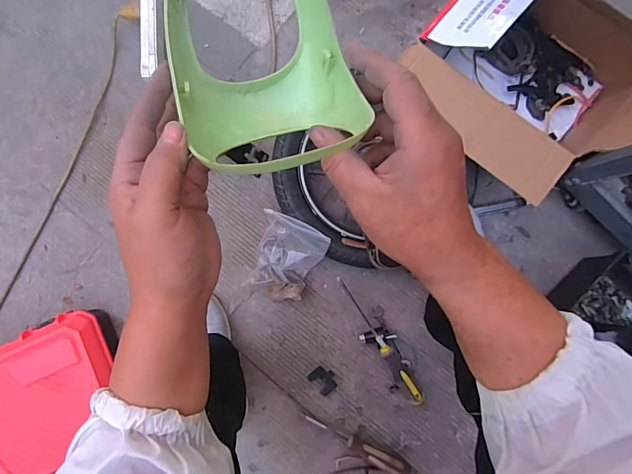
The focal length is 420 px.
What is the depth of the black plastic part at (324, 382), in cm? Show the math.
Edges: (314, 368), (334, 391)
Real size ≈ 5.7 cm
Size in pixels = √((334 - 314)² + (391 - 368)²) = 30 px
Distance from the camera = focal length × real size / size in pixels = 420 × 5.7 / 30 = 79.8 cm
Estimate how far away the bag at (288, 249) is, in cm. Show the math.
Edges: (278, 211), (278, 301)
Real size ≈ 16.7 cm
Size in pixels = 301 - 211 = 90 px
Distance from the camera = focal length × real size / size in pixels = 420 × 16.7 / 90 = 77.9 cm
